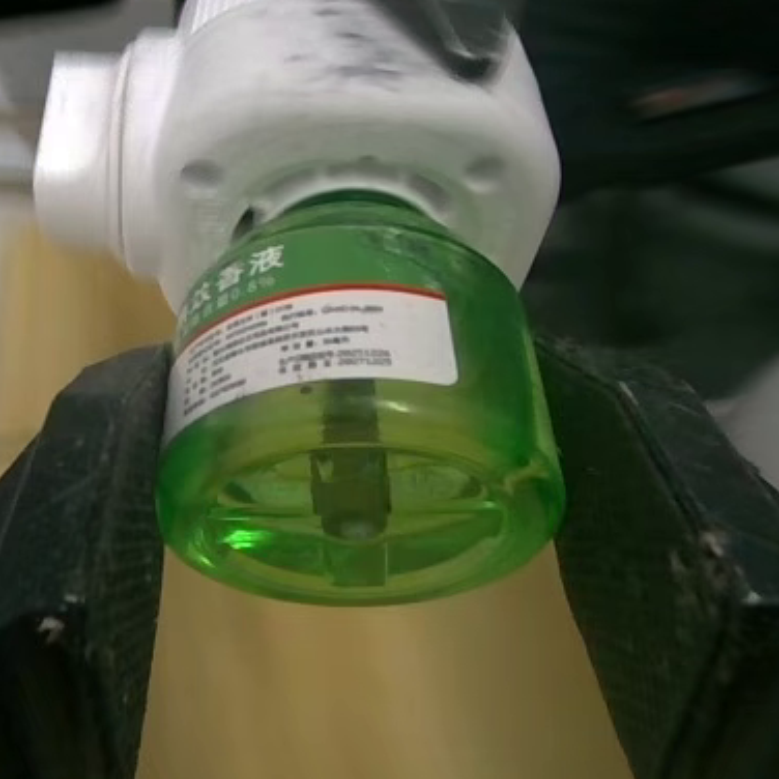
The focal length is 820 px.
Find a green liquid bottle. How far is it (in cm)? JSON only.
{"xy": [359, 446], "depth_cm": 7.0}
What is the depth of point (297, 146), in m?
0.092
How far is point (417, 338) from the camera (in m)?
0.073
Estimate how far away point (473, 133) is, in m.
0.092
